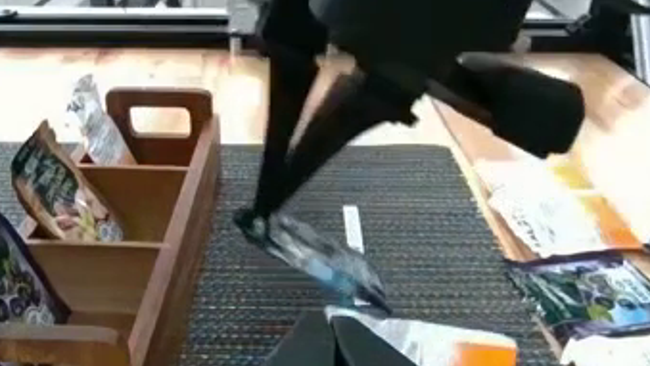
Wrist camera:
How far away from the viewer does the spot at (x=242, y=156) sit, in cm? 47.6 cm.
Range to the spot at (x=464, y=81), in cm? 25.6 cm.
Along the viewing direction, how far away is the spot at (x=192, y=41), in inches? 28.4 in.
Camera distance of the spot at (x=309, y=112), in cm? 27.4 cm.
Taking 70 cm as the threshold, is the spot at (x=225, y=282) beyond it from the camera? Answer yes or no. No.
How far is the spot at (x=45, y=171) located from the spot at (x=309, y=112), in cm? 13.6 cm.
